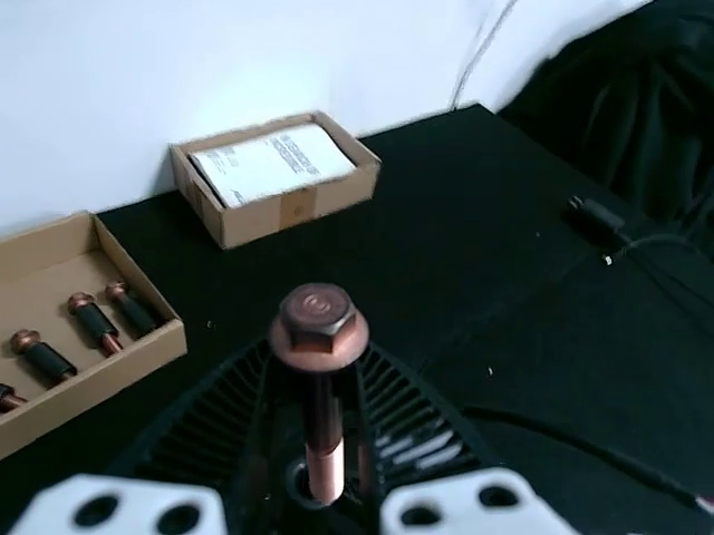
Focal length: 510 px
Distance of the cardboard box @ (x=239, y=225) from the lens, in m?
Roughly 0.448 metres.
